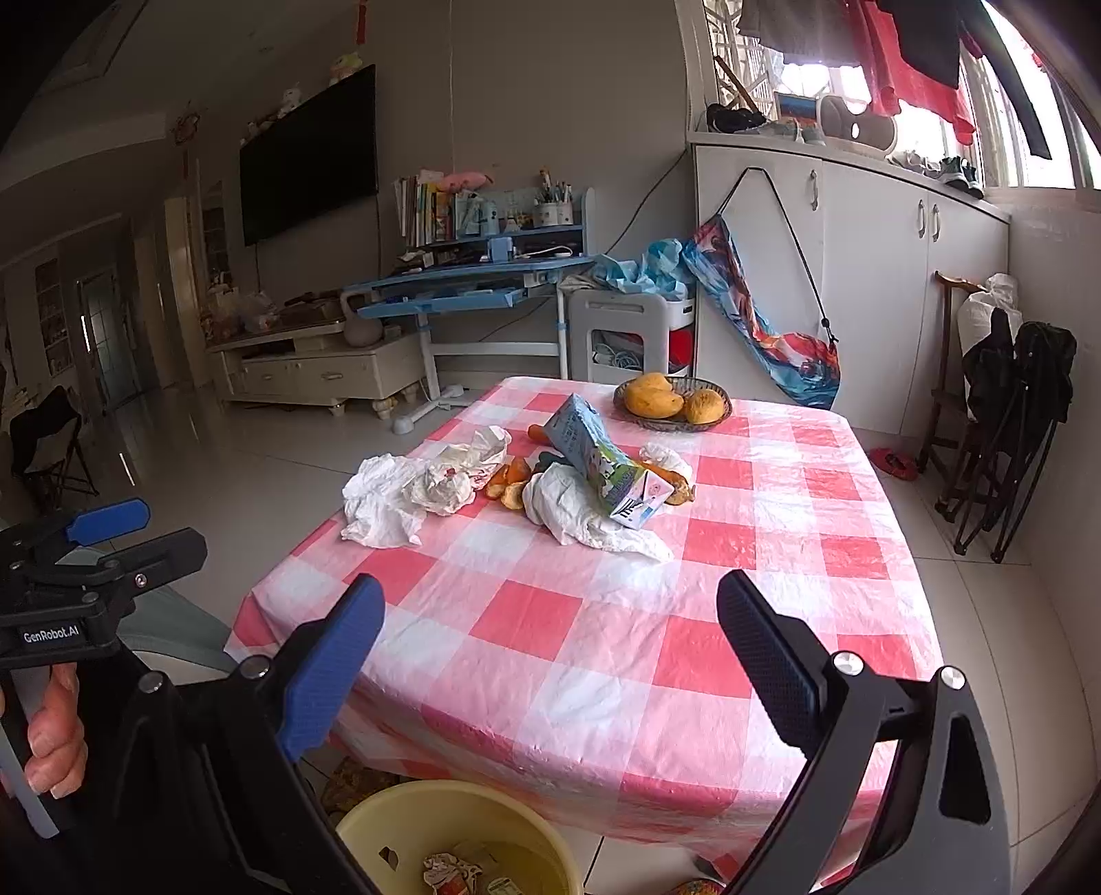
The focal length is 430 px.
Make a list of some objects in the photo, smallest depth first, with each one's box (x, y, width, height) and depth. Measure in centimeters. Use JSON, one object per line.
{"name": "blue milk carton", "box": [544, 394, 130, 135], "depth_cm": 29.6}
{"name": "crumpled white tissue", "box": [522, 463, 152, 99], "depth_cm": 32.1}
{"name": "crumpled white tissue", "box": [404, 426, 107, 90], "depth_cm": 33.2}
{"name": "crumpled white tissue", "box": [341, 454, 87, 94], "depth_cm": 33.9}
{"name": "crumpled white tissue", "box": [639, 441, 55, 46], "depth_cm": 40.0}
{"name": "yellow mango", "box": [684, 388, 41, 36], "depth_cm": 46.4}
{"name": "yellow mango", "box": [624, 388, 60, 31], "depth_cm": 47.7}
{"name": "yellow mango", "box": [628, 372, 44, 20], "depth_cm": 52.1}
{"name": "gray plastic stool", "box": [568, 289, 127, 95], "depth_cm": 118.6}
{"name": "black flat-screen television", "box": [239, 65, 139, 180], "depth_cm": 148.0}

